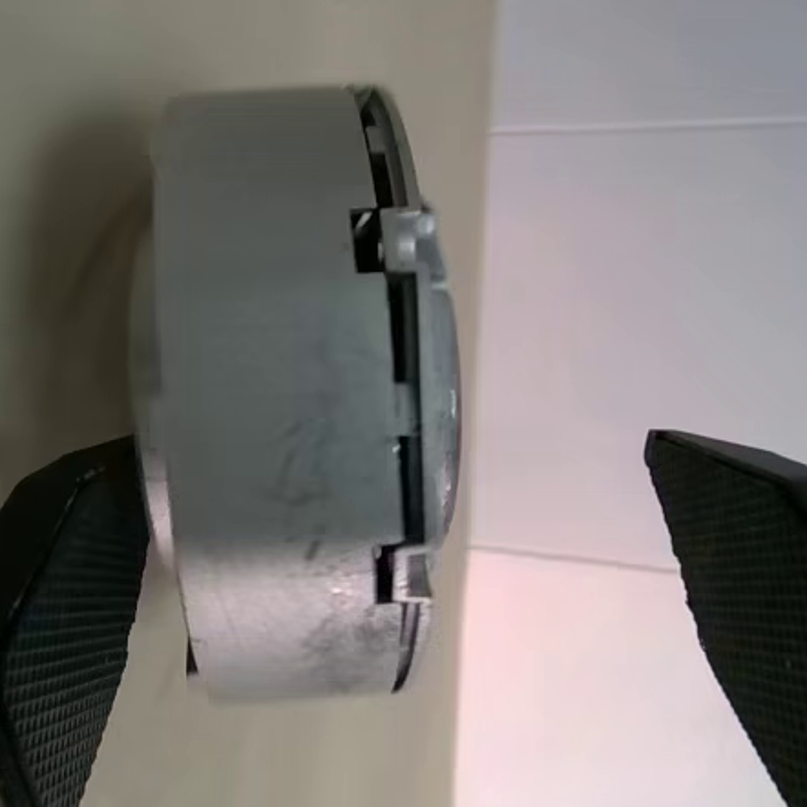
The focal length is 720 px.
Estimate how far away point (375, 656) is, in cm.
9.2
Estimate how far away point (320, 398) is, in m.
0.078
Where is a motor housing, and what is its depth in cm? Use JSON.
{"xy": [272, 409], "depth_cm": 7.8}
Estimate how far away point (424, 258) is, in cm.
8.4
